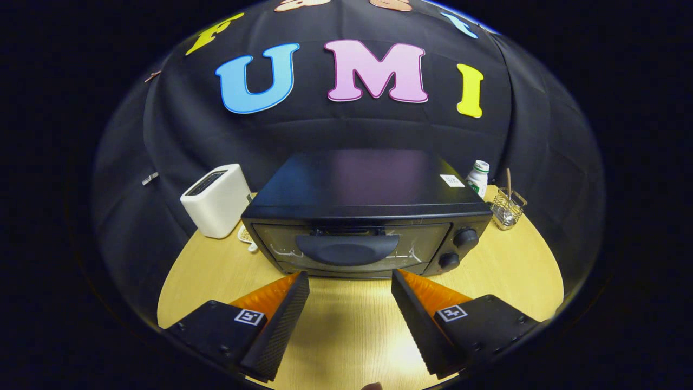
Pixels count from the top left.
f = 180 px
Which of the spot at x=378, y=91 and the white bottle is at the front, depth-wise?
white bottle
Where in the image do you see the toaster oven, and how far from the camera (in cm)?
x=362, y=216, 17.8 cm
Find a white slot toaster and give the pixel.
x=216, y=200
